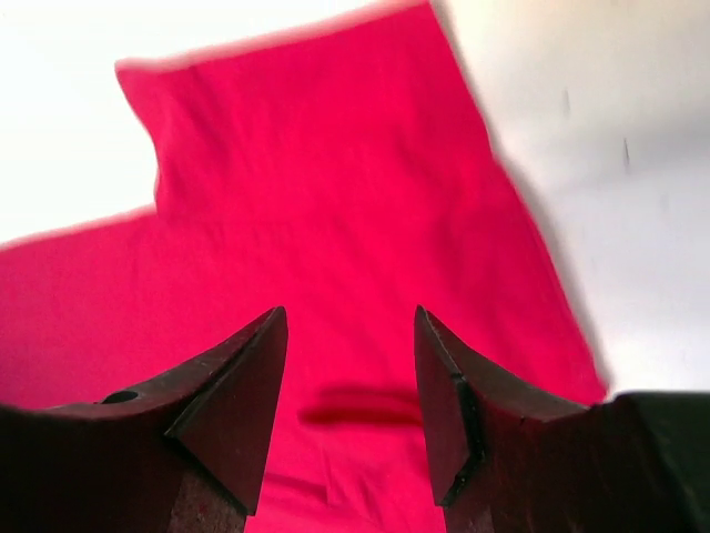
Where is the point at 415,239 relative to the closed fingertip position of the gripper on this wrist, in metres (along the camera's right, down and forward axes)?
(0.034, -0.033, 0.099)

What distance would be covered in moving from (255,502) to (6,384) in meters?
0.463

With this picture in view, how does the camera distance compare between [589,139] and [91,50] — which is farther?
[91,50]

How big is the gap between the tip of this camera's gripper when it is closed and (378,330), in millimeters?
130

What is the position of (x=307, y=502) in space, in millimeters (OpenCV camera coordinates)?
(-45, 190, 346)

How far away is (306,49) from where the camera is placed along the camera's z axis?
9.03 inches

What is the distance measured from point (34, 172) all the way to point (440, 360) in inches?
14.01

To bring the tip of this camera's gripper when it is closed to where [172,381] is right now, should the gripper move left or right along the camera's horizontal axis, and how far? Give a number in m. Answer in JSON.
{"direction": "left", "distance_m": 0.032}

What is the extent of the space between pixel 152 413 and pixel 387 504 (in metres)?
0.307

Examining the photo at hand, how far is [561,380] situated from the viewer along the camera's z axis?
244 mm

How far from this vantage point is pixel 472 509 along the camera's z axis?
0.071 m

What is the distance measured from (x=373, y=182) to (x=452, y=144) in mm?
48

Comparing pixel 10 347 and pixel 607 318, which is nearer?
pixel 607 318

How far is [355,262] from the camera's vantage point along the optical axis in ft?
0.870

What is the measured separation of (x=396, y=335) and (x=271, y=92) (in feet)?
0.530

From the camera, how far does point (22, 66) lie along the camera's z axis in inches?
11.43

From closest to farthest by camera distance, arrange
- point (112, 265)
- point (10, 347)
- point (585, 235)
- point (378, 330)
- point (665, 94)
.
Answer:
1. point (665, 94)
2. point (585, 235)
3. point (378, 330)
4. point (112, 265)
5. point (10, 347)

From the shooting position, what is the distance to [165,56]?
0.256 meters

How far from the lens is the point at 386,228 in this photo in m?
0.251

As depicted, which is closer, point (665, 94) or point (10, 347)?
point (665, 94)

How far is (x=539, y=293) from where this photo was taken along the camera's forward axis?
23.5 centimetres

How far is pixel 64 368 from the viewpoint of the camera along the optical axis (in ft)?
1.285

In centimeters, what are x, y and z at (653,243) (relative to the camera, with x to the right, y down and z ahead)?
(14.2, -1.0, 21.2)

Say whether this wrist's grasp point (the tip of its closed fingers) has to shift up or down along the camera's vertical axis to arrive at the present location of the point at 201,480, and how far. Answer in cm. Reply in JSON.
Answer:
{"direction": "down", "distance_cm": 1.9}

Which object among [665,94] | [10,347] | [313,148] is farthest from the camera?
[10,347]

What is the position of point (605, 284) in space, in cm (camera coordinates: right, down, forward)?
(12.6, 1.1, 22.6)

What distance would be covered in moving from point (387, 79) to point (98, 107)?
19.7cm
